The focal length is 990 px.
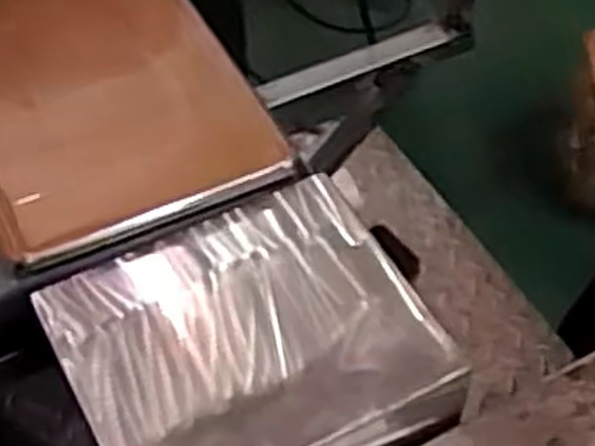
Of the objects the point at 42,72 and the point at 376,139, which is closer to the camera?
the point at 42,72

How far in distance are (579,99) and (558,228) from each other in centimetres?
23.1

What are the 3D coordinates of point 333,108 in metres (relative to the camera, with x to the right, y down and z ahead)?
(0.035, -0.112, 0.970)

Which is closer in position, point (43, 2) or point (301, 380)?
point (301, 380)

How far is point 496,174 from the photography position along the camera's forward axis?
1808 millimetres

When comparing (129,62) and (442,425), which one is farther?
(129,62)

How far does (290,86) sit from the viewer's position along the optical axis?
93.8 cm

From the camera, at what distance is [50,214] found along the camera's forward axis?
69.4cm

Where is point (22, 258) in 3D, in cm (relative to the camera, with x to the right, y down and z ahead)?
(-18.7, 2.4, 67.2)

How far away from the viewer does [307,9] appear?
83.35 inches

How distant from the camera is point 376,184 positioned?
47.35 inches

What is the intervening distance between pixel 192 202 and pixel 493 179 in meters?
1.18

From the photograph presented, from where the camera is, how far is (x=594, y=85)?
165.0 centimetres

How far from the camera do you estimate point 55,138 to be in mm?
743

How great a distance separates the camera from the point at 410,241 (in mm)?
1153

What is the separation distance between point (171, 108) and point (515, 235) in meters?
1.11

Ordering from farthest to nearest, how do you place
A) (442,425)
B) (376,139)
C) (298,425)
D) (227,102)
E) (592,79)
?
(592,79)
(376,139)
(227,102)
(442,425)
(298,425)

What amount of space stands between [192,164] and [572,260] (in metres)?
1.14

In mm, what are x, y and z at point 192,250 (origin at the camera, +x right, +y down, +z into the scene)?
(-75, 19, 704)

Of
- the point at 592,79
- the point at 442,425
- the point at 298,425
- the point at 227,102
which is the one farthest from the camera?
the point at 592,79

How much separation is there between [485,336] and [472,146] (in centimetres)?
82.4

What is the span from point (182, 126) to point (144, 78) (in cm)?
5.7

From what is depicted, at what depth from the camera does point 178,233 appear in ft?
2.31
